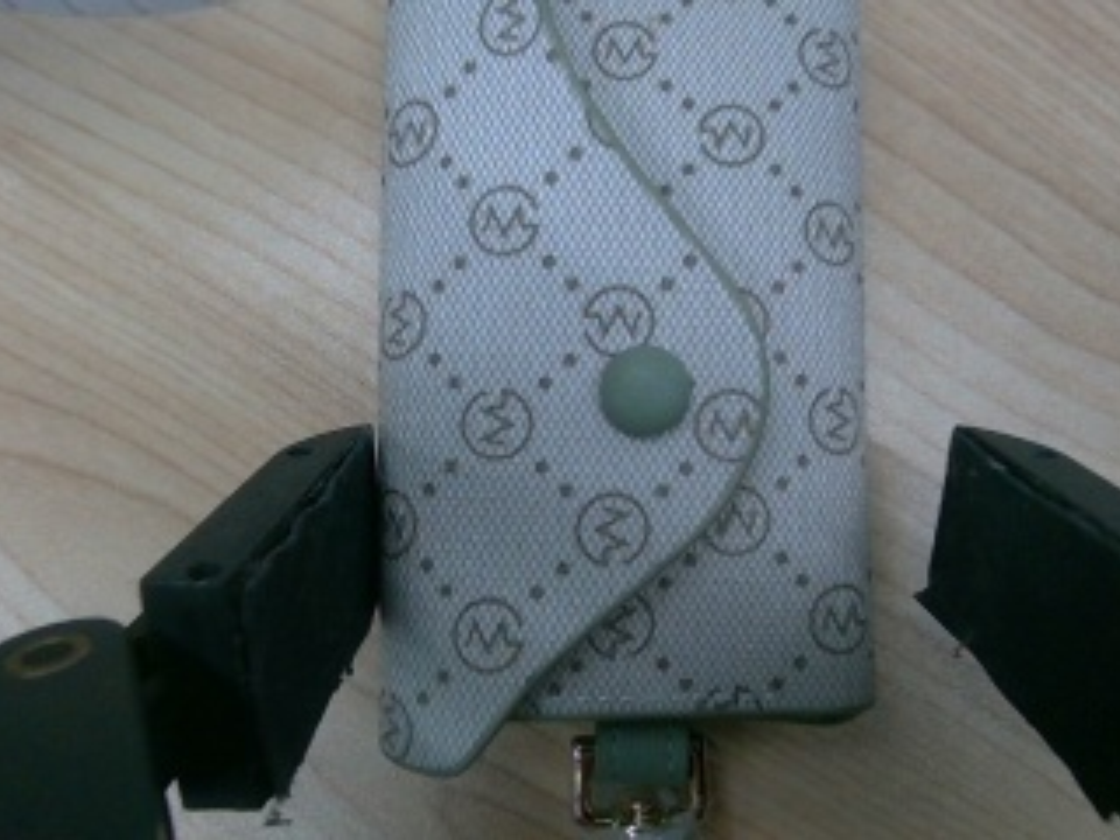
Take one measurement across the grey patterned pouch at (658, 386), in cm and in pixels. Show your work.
Real size ≈ 6.0 cm
Edges: (383, 386), (862, 386)
Apparent size = 862 - 383 = 479 px
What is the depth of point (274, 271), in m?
0.12
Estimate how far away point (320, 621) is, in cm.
7.2
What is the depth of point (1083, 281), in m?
0.12
